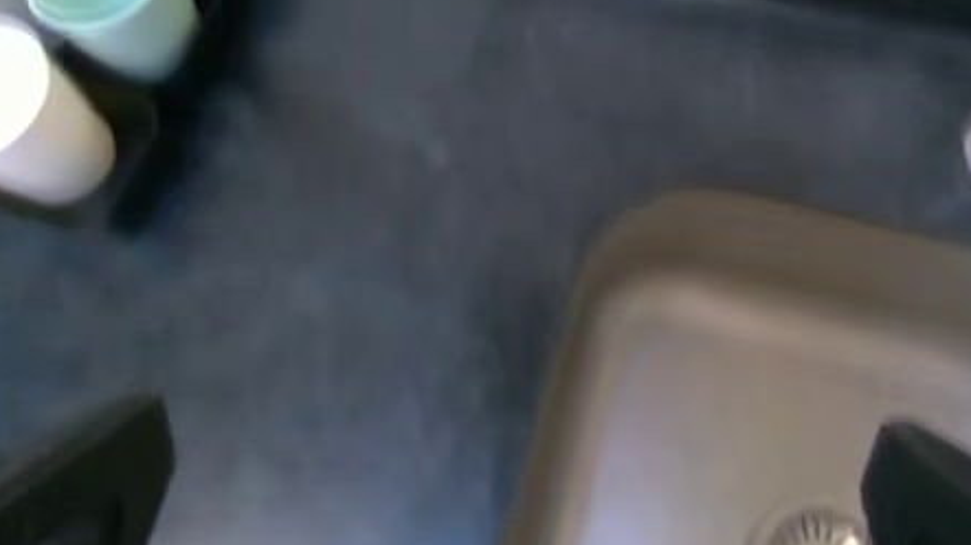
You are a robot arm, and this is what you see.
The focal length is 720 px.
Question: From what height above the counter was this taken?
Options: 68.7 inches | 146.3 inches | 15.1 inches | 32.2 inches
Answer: 15.1 inches

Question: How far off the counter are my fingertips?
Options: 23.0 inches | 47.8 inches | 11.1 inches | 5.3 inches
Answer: 11.1 inches

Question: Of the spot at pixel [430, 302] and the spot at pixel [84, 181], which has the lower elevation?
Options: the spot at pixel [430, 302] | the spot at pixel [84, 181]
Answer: the spot at pixel [430, 302]

